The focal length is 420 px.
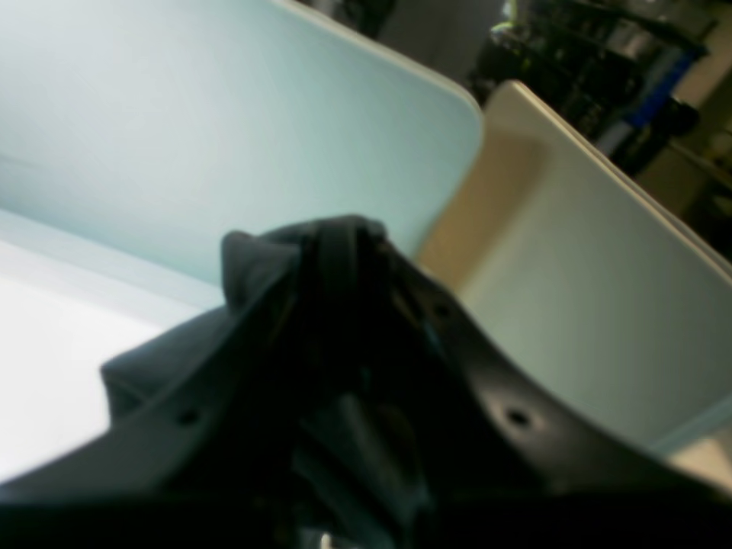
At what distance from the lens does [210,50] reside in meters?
0.484

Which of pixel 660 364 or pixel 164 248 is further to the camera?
pixel 164 248

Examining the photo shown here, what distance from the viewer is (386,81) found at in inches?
19.38

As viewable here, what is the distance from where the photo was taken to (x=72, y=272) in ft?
2.044

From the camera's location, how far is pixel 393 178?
0.578 meters

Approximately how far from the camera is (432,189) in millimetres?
585

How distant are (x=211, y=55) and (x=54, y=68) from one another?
0.681 ft

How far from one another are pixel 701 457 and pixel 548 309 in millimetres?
803

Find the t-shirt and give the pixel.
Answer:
[251, 258]

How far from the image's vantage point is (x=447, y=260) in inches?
33.96

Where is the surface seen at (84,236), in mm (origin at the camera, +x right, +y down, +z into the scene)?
(-460, -62, 670)

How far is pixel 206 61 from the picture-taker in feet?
1.615

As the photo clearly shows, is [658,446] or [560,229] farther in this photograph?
[560,229]

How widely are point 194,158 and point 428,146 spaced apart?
32.1 cm

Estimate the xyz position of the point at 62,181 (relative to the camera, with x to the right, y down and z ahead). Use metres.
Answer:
(-0.452, -0.138, 0.611)

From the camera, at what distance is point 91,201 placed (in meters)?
0.629

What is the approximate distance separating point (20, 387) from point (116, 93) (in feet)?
1.244

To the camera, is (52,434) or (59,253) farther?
(59,253)
